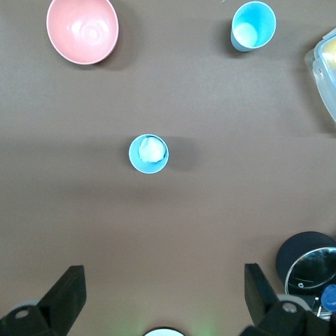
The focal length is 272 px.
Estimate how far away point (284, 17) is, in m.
0.54
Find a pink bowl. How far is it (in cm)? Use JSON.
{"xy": [83, 29], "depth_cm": 54.2}
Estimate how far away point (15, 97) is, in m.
0.58
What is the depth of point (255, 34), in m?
0.55
